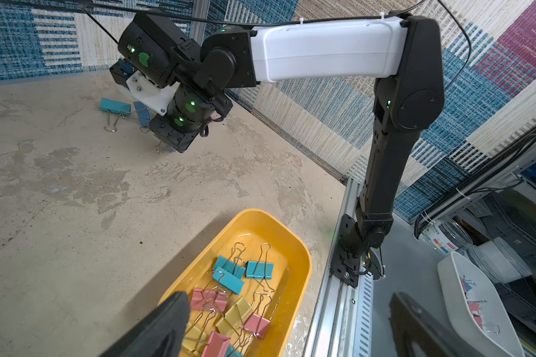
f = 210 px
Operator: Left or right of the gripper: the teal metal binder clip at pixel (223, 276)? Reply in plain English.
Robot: Relative to my fingers, the teal metal binder clip at pixel (223, 276) is on my left.
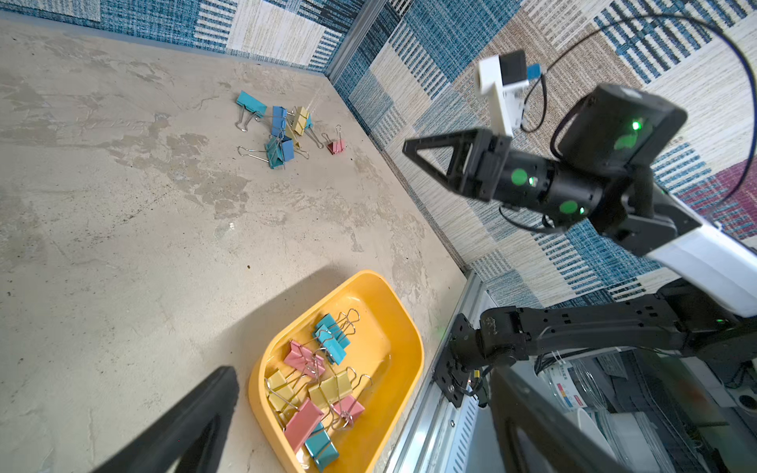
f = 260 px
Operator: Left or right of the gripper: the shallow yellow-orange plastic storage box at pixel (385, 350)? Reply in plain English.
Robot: Relative to my fingers, the shallow yellow-orange plastic storage box at pixel (385, 350) is on my right.
